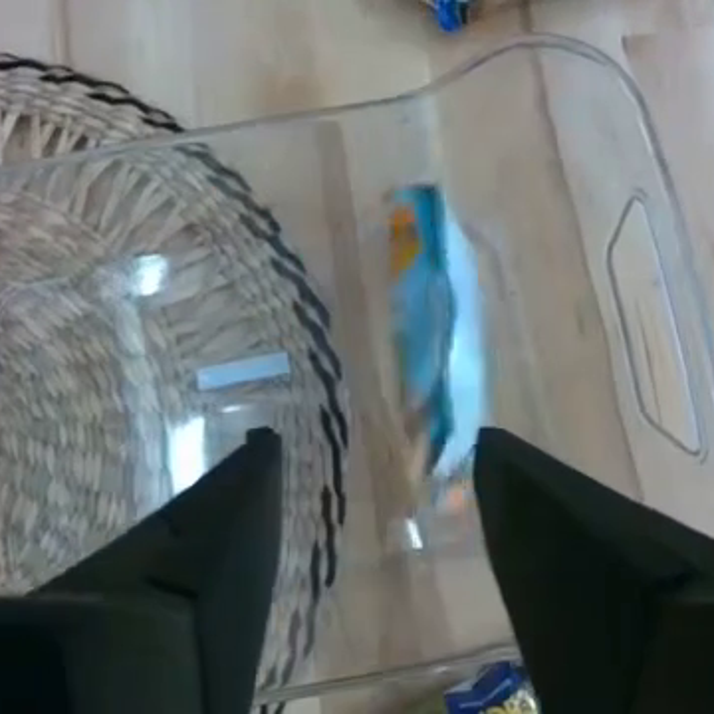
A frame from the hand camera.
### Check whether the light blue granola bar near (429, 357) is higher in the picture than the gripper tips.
Yes.

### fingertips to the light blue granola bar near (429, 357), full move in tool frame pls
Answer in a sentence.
The gripper should go 0.031 m right, 0.042 m down and 0.159 m forward.

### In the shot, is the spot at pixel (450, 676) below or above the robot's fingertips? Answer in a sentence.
The spot at pixel (450, 676) appears below the robot's fingertips in the shot.

